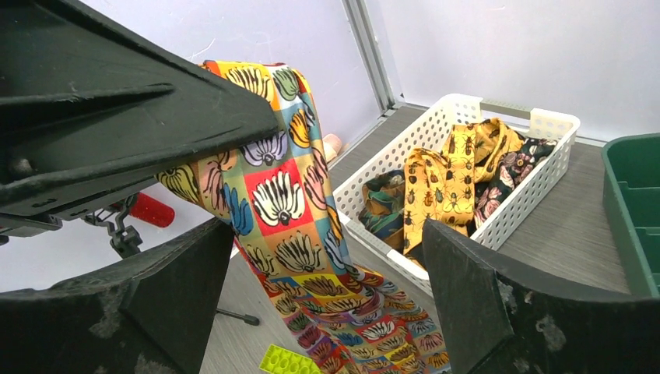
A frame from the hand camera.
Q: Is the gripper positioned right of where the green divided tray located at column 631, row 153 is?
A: no
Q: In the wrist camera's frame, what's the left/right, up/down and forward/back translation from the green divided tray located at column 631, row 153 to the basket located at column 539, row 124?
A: 0.05m left, 0.05m up, 0.08m forward
